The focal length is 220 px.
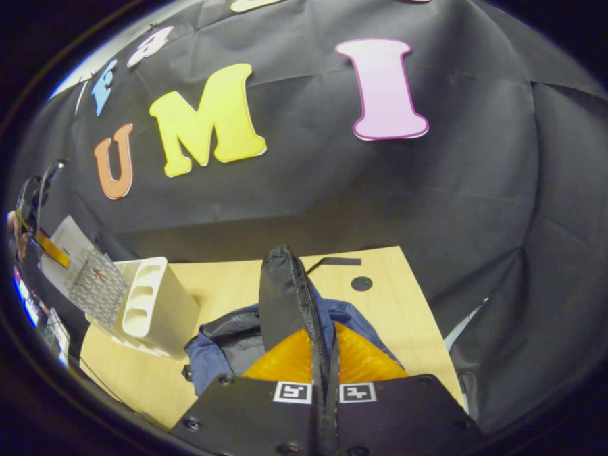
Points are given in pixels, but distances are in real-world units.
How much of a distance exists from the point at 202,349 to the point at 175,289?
187 millimetres

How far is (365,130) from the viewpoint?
45.0 cm

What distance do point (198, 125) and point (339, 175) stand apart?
420mm

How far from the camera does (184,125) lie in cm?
51.0

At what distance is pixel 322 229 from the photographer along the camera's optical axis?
623mm

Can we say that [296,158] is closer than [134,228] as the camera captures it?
Yes

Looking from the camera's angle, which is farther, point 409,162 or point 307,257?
point 307,257

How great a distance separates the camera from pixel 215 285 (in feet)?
2.134

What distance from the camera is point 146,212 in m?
0.684

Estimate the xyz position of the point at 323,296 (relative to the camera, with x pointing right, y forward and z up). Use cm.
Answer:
(4.9, 53.1, -19.2)

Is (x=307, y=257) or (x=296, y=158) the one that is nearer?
(x=296, y=158)

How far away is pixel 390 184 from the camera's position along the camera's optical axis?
0.511 meters

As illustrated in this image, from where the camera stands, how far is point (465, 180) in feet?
1.472

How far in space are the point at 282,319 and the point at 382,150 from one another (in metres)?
0.467

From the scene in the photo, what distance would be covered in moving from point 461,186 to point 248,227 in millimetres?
603

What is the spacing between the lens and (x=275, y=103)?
45.4 centimetres

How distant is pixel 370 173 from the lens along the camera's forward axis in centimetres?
50.5

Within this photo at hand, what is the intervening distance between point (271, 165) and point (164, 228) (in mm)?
488

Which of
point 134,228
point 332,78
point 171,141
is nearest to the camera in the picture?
point 332,78

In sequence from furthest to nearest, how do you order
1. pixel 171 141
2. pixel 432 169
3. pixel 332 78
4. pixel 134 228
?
pixel 134 228 → pixel 171 141 → pixel 432 169 → pixel 332 78

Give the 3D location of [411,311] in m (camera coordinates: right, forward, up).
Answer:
(0.236, 0.418, -0.204)

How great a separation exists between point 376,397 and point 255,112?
592 mm

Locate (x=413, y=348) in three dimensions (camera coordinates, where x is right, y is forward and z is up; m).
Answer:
(0.209, 0.332, -0.261)
